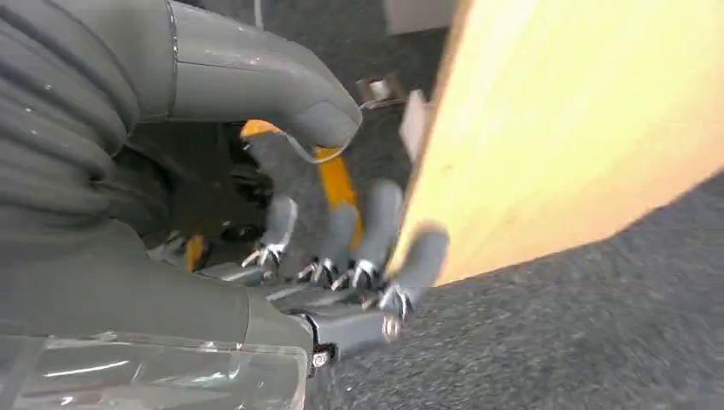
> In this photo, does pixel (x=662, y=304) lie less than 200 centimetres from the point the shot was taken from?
Yes
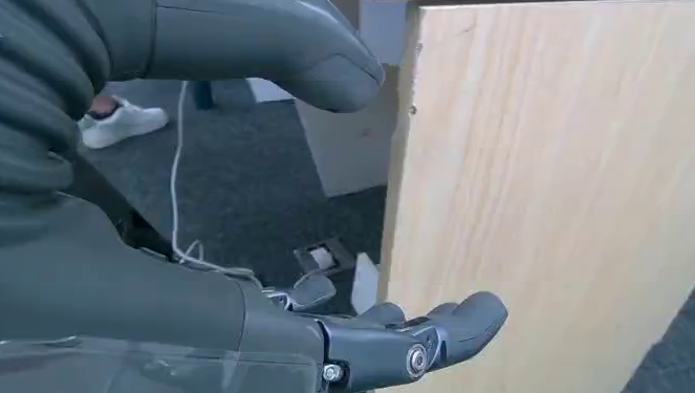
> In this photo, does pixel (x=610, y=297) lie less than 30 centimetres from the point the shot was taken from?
No
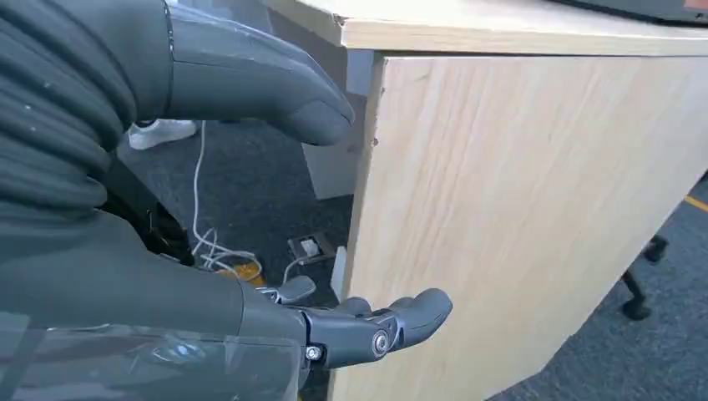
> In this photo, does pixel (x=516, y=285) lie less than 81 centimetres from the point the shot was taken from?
Yes
